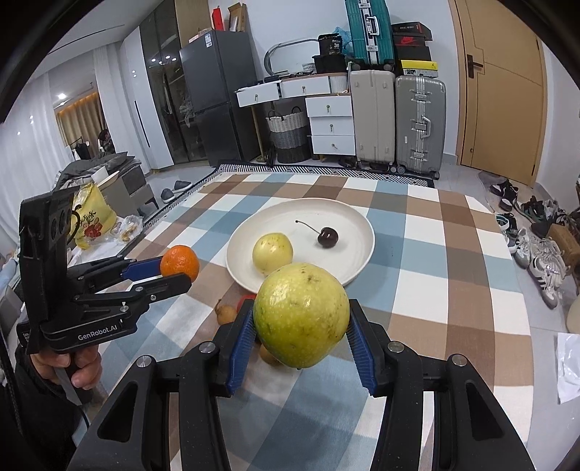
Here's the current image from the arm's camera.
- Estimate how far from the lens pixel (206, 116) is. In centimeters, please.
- I'd say 178.2 centimetres.
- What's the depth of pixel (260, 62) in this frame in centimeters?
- Roughly 161.1 centimetres from the viewpoint.
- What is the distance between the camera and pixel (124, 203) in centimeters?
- It's 102.1 centimetres away.
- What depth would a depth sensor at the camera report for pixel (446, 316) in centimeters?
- I'd estimate 19.8 centimetres.
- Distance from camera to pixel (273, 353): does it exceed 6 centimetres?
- yes
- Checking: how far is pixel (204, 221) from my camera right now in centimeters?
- About 41.7 centimetres.
